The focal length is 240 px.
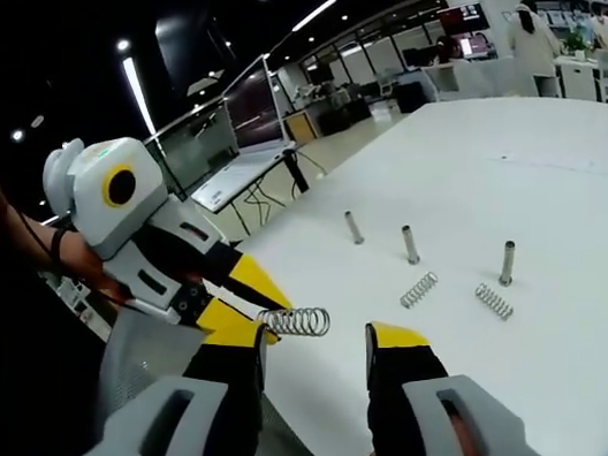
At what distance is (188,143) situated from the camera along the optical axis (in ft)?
17.275

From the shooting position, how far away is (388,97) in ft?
14.534

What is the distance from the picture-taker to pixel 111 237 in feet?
0.407

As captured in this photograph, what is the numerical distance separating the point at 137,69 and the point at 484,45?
5021mm

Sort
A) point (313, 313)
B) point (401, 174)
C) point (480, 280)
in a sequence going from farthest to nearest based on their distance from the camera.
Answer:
point (401, 174) → point (480, 280) → point (313, 313)

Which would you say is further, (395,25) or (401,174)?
(395,25)

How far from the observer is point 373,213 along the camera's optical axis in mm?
448

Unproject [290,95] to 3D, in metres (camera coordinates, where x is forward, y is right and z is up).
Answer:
(5.467, -0.352, 3.326)

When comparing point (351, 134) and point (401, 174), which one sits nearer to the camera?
point (401, 174)

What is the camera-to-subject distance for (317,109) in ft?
15.555

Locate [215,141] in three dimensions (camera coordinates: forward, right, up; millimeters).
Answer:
(5518, -2204, 2141)

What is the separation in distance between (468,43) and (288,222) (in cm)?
336.5

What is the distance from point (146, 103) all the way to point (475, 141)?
5.460m

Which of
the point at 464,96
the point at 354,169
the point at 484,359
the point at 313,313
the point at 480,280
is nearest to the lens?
the point at 313,313

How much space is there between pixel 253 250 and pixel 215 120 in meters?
5.867

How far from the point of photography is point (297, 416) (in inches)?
7.95

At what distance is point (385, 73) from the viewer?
445.7 centimetres

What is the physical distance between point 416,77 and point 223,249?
505.9 cm

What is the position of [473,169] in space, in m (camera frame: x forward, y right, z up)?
(0.395, 0.341, 0.115)

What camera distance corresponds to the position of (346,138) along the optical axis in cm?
426.8

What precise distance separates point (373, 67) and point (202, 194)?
5.808m

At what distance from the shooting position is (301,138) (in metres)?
5.179

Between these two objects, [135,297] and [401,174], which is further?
[401,174]
